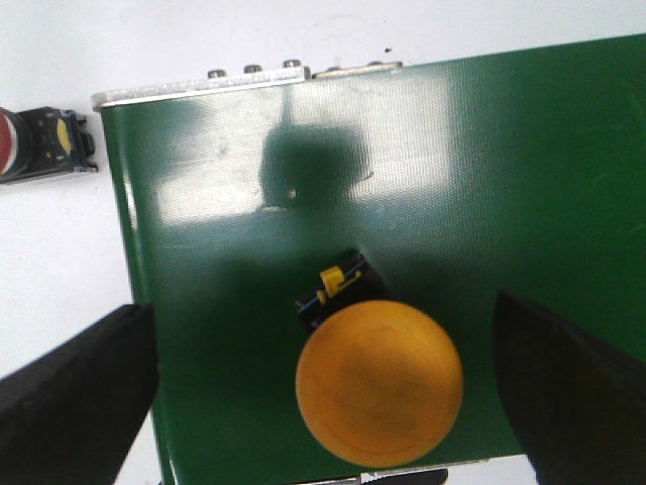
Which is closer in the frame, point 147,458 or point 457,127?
point 457,127

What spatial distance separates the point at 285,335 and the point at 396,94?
98 mm

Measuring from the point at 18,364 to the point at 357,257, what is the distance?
196 mm

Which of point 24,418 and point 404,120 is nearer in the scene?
point 24,418

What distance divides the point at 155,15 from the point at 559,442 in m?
0.244

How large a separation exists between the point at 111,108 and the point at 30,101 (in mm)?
99

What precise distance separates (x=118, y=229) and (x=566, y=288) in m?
0.207

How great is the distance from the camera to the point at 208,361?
0.188 m

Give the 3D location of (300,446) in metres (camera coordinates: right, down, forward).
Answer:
(-0.009, 0.086, 0.190)

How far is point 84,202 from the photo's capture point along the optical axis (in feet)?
0.828

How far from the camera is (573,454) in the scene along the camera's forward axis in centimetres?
7.8

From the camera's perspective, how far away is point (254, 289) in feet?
0.610

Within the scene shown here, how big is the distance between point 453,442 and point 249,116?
144 mm

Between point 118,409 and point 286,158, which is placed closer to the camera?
point 118,409

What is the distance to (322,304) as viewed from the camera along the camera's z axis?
0.595 feet

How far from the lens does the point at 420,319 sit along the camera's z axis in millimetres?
132

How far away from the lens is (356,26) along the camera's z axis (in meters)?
0.243

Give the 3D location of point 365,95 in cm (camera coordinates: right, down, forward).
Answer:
(1.5, -4.5, 17.8)

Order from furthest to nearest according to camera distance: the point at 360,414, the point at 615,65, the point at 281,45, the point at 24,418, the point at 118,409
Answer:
the point at 281,45 → the point at 615,65 → the point at 360,414 → the point at 118,409 → the point at 24,418

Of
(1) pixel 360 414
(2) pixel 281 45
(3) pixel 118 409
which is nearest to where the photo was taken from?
(3) pixel 118 409

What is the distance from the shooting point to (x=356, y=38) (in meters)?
0.244

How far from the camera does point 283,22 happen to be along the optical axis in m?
0.244

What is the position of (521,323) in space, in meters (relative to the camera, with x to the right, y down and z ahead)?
(0.038, 0.020, 0.096)
